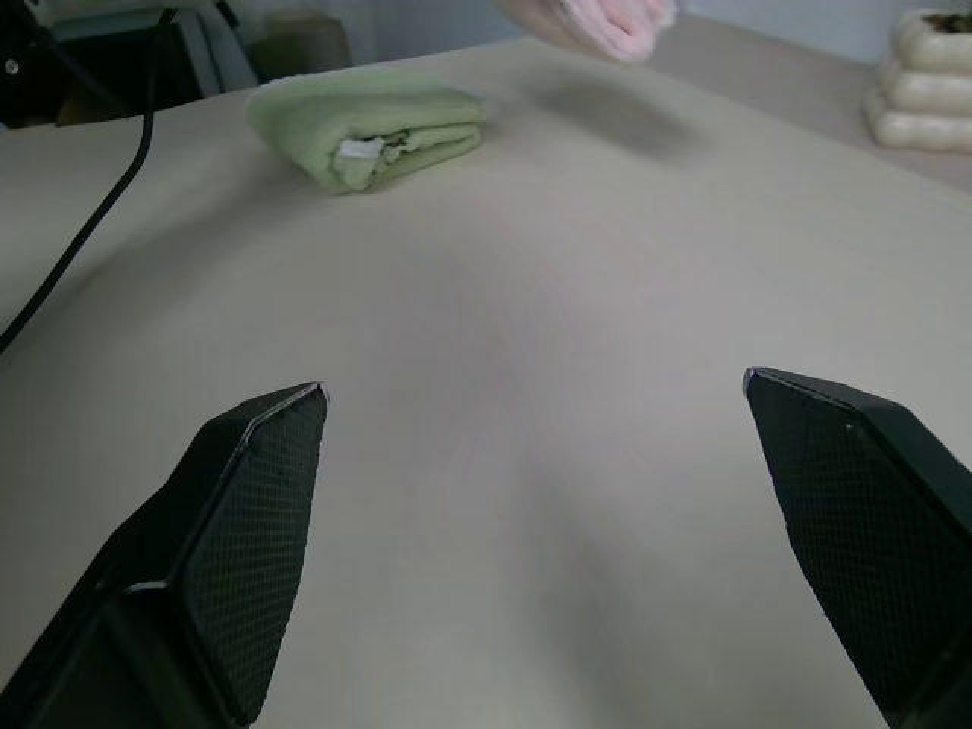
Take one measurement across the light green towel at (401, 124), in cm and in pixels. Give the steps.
Real size ~ 16.3 cm
Edges: (266, 141), (485, 115)
Size in the image = sqrt((485 - 266)**2 + (141 - 115)**2) = 221 px
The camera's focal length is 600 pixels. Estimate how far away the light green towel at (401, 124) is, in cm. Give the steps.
Depth = focal length * real size / size in the image = 600 * 16.3 / 221 = 44.3 cm
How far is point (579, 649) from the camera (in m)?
0.18
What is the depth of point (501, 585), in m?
0.20
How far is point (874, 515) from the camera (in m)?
0.07
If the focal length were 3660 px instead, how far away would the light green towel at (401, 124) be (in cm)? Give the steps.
Depth = focal length * real size / size in the image = 3660 * 16.3 / 221 = 269.9 cm
